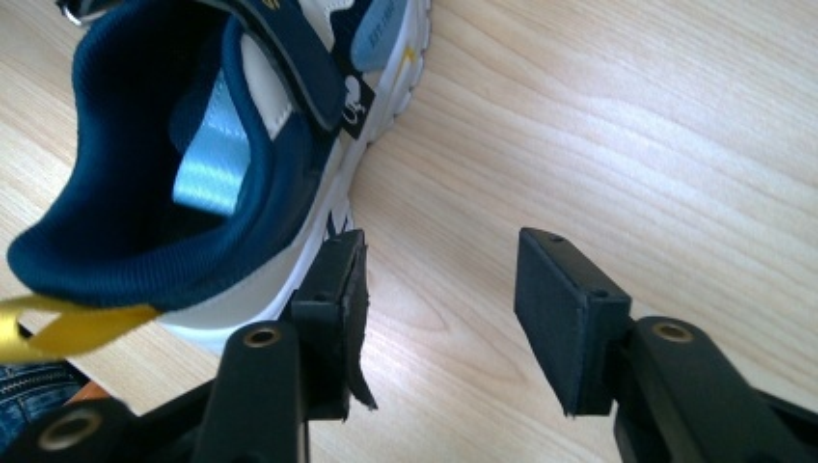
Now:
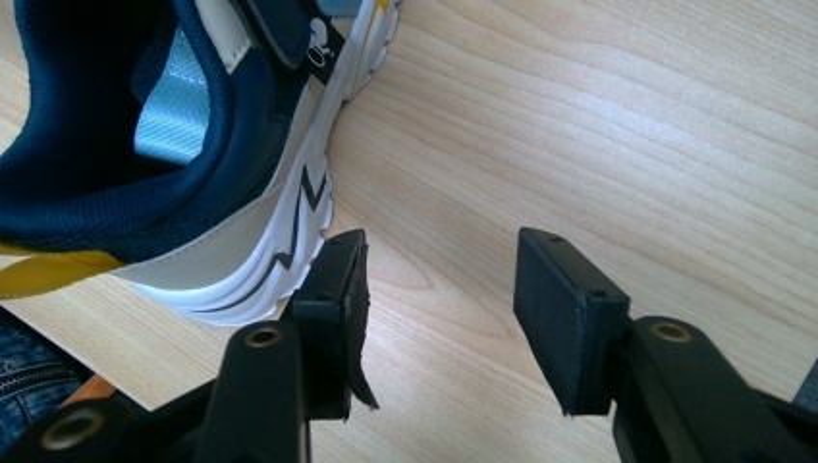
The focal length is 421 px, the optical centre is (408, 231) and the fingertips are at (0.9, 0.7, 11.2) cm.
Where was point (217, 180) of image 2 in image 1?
[253, 238]
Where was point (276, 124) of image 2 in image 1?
[309, 179]
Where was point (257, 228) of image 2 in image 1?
[284, 273]
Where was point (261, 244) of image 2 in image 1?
[287, 285]
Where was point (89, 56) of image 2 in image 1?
[134, 108]
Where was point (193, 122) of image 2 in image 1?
[230, 173]
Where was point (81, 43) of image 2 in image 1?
[128, 97]
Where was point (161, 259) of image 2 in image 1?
[197, 307]
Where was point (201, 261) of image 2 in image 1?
[234, 306]
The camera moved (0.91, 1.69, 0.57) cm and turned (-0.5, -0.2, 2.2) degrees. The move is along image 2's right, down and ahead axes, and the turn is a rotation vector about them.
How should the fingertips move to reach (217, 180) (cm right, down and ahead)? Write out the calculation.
Same point in image 1: (253, 238)
Lens distortion: small
With the camera's turn undone = (253, 238) rotated by (0.5, 0.2, -2.2) degrees = (255, 240)
Disparity in y = 240 - 180 = 60 px
Pixels from centre = 240 - 231 = 9 px
Depth = (focal length * move down - pixels from centre * move ahead) / disparity = (421 * 1.69 - 9 * 0.57) / 60 = (711.49 - 5.13) / 60 = 706.36 / 60 = 11.8 cm
Right of the camera = (x - centre x) * depth / focal length = (217 - 408) * 11.8 / 421 = -5.4 cm
Down from the camera = (y - centre y) * depth / focal length = (180 - 231) * 11.8 / 421 = -1.4 cm
Offset = (right, down, depth) - fingertips = (-5.4, -1.4, 11.8) - (0.9, 0.7, 11.2) = (-6.3, -2.1, 0.6) cm
If I closed now, would that point be between the fingertips? no
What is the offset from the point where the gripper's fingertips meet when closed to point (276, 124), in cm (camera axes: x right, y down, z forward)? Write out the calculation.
Same point in image 1: (309, 179)
Lens distortion: small
With the camera's turn undone = (309, 179) rotated by (0.5, 0.2, -2.2) degrees = (308, 179)
Disparity in y = 179 - 124 = 55 px
Pixels from centre = 179 - 231 = -52 px
Depth = (focal length * move down - pixels from centre * move ahead) / disparity = (421 * 1.69 - (-52) * 0.57) / 55 = (711.49 - (-29.64)) / 55 = 741.13 / 55 = 13.5 cm
Right of the camera = (x - centre x) * depth / focal length = (276 - 408) * 13.5 / 421 = -4.2 cm
Down from the camera = (y - centre y) * depth / focal length = (124 - 231) * 13.5 / 421 = -3.4 cm
Offset = (right, down, depth) - fingertips = (-4.2, -3.4, 13.5) - (0.9, 0.7, 11.2) = (-5.1, -4.1, 2.3) cm
If I closed now, would that point be between the fingertips? no
